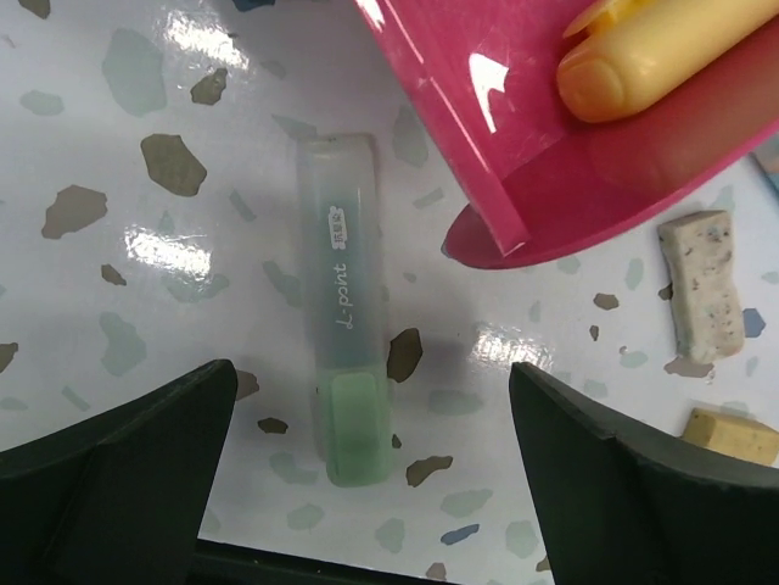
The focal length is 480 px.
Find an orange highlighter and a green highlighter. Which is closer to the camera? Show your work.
Orange highlighter: pixel (642, 48), depth: about 7.0 cm
Green highlighter: pixel (336, 179), depth: about 14.5 cm
Comparison: 7.0 < 14.5
Answer: orange highlighter
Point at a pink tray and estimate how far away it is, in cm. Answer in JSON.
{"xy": [555, 183], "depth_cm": 7.5}
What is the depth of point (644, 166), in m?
0.064
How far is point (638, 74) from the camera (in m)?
0.071
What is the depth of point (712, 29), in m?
0.068
